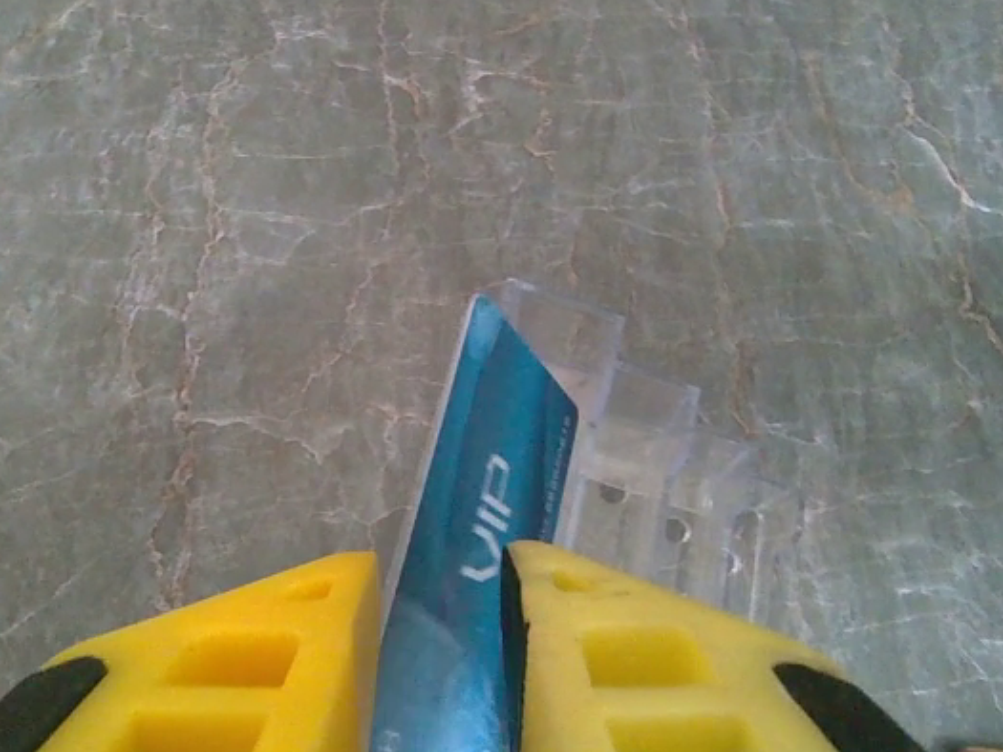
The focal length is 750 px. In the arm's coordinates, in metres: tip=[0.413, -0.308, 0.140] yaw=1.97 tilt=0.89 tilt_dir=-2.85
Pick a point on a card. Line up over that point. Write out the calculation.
Card: pixel (474, 535)
Going straight down, the gripper lands at: (426, 593)
Offset right in the picture ≈ 0.008 m
Offset up in the picture ≈ 0.009 m
Picture right, in the arm's axes = (cos(yaw), sin(yaw)) = (cos(1.97), sin(1.97)) = (-0.389, 0.921)
Picture up, in the arm's axes = (-sin(yaw), cos(yaw)) = (-0.921, -0.389)
Move = offset right × picture right + offset up × picture up = 0.008 × (-0.389, 0.921) + 0.009 × (-0.921, -0.389) = (-0.011, 0.004) m
Goal = tip + move = (0.413, -0.308) + (-0.011, 0.004) = (0.402, -0.304) m
Distance to move = √((-0.011)² + 0.004²) = 0.012 m
Lined up before the move (within 0.02 m)? 0.012 < 0.02, so yes
